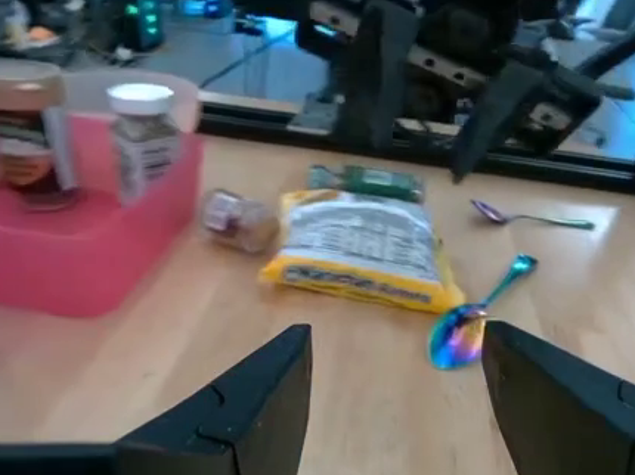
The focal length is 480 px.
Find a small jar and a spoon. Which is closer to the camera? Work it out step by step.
Small jar: pixel (146, 133), depth ≈ 36.5 cm
Spoon: pixel (455, 342), depth ≈ 31.0 cm
Depths: 31.0 < 36.5
Answer: spoon
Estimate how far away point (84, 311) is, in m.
0.303
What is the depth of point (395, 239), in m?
0.351
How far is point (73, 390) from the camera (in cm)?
26.0
